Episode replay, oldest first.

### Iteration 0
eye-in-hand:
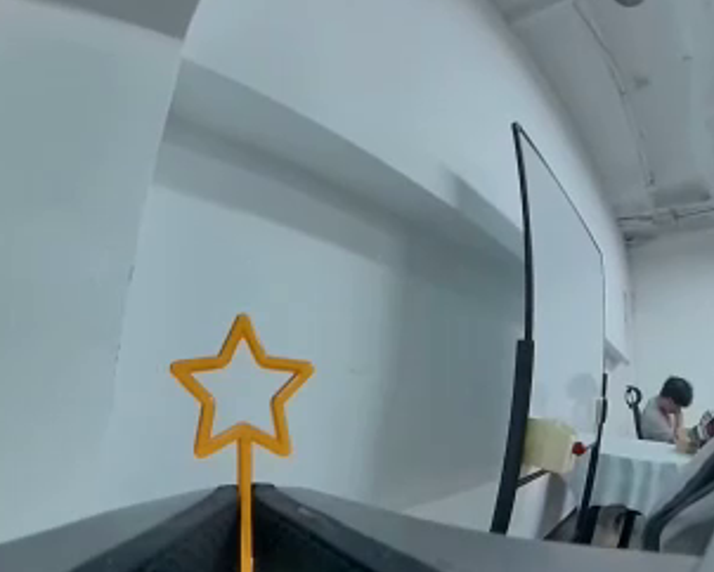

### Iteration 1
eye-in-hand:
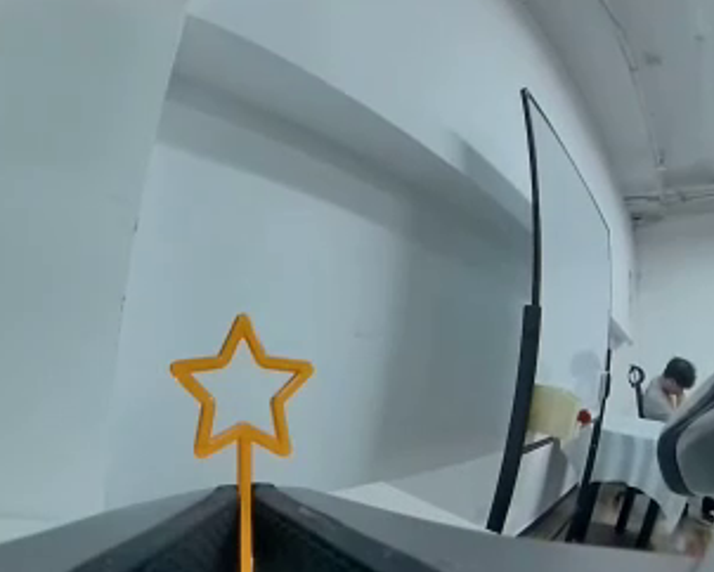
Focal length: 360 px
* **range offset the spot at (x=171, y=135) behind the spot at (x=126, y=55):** 20.8 centimeters.
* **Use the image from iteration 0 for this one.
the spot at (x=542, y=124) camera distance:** 187.9 centimeters.
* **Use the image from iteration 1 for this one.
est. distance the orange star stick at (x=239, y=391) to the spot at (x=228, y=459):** 13.7 centimeters.
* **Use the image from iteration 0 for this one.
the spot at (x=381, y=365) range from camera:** 92.0 centimeters.
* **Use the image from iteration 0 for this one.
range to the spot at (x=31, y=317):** 26.0 centimeters.
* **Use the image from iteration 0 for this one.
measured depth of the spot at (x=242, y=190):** 67.5 centimeters.
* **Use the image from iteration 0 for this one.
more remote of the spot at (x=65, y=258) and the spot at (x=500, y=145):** The spot at (x=500, y=145).
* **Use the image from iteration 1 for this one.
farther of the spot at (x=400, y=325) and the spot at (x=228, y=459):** The spot at (x=400, y=325).
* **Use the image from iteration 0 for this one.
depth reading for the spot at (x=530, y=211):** 89.5 centimeters.
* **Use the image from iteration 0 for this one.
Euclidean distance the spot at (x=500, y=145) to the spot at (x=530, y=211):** 52.4 centimeters.
